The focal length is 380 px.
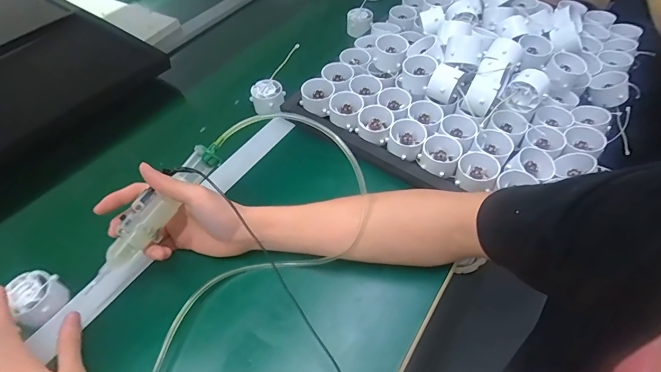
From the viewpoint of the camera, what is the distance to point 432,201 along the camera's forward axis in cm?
41.2

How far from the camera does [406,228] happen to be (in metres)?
0.41

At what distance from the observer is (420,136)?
0.53 meters

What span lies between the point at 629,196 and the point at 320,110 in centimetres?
39.0

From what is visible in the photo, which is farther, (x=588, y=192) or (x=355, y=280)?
(x=355, y=280)

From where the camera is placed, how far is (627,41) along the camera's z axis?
640mm

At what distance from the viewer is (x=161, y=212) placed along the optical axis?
39.5 centimetres

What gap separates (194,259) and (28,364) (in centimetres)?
17.1

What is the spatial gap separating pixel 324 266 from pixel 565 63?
1.507 feet

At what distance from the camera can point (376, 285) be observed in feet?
1.40

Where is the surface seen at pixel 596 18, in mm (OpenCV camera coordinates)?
(475, -299, 676)

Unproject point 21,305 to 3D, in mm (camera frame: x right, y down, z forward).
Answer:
(-324, 125, 399)

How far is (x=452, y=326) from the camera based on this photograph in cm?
58.6

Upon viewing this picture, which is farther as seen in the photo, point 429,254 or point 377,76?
point 377,76

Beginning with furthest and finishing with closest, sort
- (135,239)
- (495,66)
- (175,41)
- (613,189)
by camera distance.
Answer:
1. (175,41)
2. (495,66)
3. (135,239)
4. (613,189)

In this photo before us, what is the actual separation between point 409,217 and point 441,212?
3.4cm

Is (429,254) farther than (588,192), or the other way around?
(429,254)

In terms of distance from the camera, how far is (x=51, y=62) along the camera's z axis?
25.22 inches

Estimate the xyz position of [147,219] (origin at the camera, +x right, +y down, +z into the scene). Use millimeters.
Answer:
(-188, 35, 390)

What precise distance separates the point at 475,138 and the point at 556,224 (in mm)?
214

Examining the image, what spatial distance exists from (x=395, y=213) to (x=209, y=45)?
1.02 meters

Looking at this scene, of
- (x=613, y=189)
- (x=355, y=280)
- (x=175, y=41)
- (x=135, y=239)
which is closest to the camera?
(x=613, y=189)

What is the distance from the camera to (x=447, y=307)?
59.4cm
